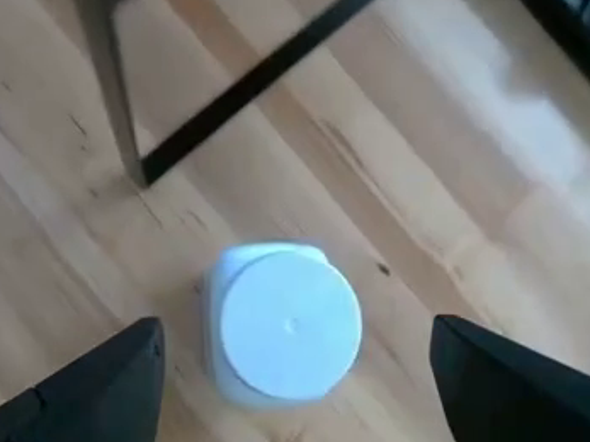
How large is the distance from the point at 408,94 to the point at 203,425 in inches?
6.90

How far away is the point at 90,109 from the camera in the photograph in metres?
0.228

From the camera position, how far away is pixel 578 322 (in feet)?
0.870

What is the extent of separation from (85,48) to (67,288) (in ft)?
0.336

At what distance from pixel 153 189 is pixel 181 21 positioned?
0.078 metres

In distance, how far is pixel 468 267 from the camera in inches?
10.15

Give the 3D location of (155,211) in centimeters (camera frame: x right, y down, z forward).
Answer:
(-5.8, -0.4, 22.7)

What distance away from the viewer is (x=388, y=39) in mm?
268

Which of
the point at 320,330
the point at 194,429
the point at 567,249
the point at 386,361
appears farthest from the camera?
the point at 567,249

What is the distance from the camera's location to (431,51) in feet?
0.895

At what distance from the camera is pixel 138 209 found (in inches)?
8.88

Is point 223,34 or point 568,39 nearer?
point 223,34

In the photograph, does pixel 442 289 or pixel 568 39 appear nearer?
pixel 442 289

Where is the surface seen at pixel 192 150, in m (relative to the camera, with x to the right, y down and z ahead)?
(-0.044, -0.030, 0.236)

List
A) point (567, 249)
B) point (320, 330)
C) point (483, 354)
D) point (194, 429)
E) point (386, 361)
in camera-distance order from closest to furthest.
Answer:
point (483, 354) → point (320, 330) → point (194, 429) → point (386, 361) → point (567, 249)

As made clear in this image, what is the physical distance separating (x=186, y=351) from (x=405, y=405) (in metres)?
0.098

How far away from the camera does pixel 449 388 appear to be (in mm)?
98

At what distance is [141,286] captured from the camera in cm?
22.0

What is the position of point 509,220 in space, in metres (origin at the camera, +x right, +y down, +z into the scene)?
(0.100, 0.000, 0.267)

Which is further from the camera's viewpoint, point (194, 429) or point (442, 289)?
point (442, 289)

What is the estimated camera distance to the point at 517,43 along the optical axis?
285mm

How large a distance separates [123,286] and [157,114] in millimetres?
75

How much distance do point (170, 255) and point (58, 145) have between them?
65 mm
